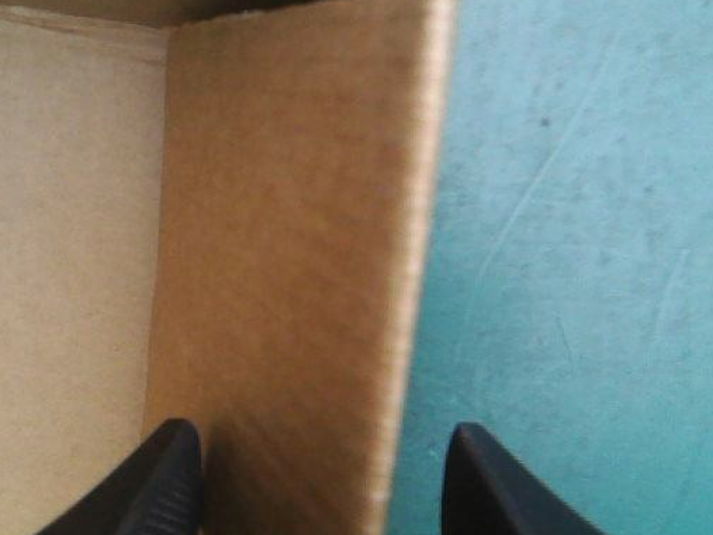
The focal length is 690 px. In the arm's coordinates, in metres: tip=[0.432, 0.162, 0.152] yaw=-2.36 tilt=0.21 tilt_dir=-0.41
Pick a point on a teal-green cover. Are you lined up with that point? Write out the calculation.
Teal-green cover: at (592, 317)
Where the gripper would land: (322, 471)
Error right in the picture ~ 0.065 m
Error up in the picture ~ 0.016 m
Picture right, in the arm's axes = (cos(yaw), sin(yaw)) = (cos(-2.36), sin(-2.36)) = (-0.710, -0.704)
Picture up, in the arm's axes = (-sin(yaw), cos(yaw)) = (0.704, -0.710)
Move = error right * picture right + error up * picture up = 0.065 * (-0.710, -0.704) + 0.016 * (0.704, -0.710) = (-0.035, -0.057) m
Goal = tip + move = (0.432, 0.162) + (-0.035, -0.057) = (0.397, 0.105) m
Length of the move = sqrt((-0.035)**2 + (-0.057)**2) = 0.067 m
Lined up (within 0.02 m)? 0.067 >= 0.02, so no
